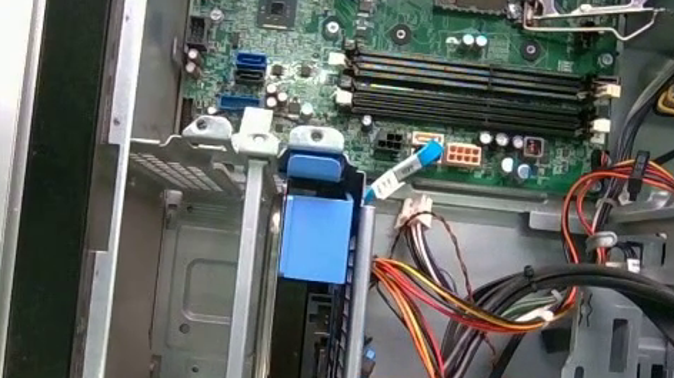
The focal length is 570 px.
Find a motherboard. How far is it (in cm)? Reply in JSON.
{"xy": [361, 14], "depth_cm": 31.9}
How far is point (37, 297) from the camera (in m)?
0.16
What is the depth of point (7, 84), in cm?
33.4
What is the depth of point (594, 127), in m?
0.30
